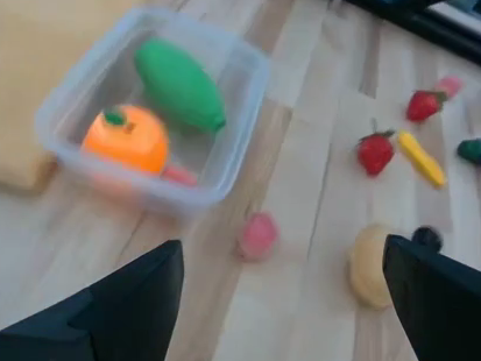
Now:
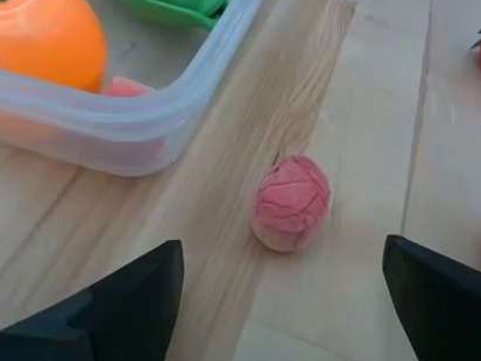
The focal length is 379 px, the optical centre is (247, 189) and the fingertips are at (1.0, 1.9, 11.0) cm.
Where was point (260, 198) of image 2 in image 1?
[245, 233]
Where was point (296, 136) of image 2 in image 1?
[258, 196]
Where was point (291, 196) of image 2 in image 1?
[260, 232]
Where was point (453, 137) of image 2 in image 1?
[340, 201]
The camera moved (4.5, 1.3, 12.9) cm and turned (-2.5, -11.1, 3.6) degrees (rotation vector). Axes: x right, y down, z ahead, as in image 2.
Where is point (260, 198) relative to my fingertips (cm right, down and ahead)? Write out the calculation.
In image 1: (245, 233)
Lens distortion: small
With the camera's turn undone = (245, 233) rotated by (2.5, 11.1, -3.6) degrees = (321, 215)
Disparity in x = 321 - 260 = 61 px
Pixels from centre = 321 - 247 = 74 px
Depth = (focal length · move right - pixels from centre · move ahead) / disparity = (379 · 4.5 - 74 · 12.9) / 61 = (1705.5 - 954.6) / 61 = 750.9 / 61 = 12.3 cm
Right of the camera = (x - centre x) · depth / focal length = (260 - 247) · 12.3 / 379 = 0.4 cm
Down from the camera = (y - centre y) · depth / focal length = (198 - 189) · 12.3 / 379 = 0.3 cm
From the fingertips = (right, down, depth) - fingertips = (0.4, 0.3, 12.3) - (1.0, 1.9, 11.0) = (-0.6, -1.6, 1.3) cm
Between the fingers? no
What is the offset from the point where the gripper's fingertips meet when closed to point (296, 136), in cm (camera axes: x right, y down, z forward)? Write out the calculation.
In image 1: (258, 196)
Lens distortion: small
With the camera's turn undone = (258, 196) rotated by (2.5, 11.1, -3.6) degrees = (333, 176)
Disparity in y = 176 - 136 = 40 px
Pixels from centre = 176 - 189 = -13 px
Depth = (focal length · move down - pixels from centre · move ahead) / disparity = (379 · 1.3 - (-13) · 12.9) / 40 = (492.7 - (-167.7)) / 40 = 660.4 / 40 = 16.5 cm
Right of the camera = (x - centre x) · depth / focal length = (296 - 247) · 16.5 / 379 = 2.1 cm
Down from the camera = (y - centre y) · depth / focal length = (136 - 189) · 16.5 / 379 = -2.3 cm
From the fingertips = (right, down, depth) - fingertips = (2.1, -2.3, 16.5) - (1.0, 1.9, 11.0) = (1.1, -4.2, 5.5) cm
Between the fingers? no
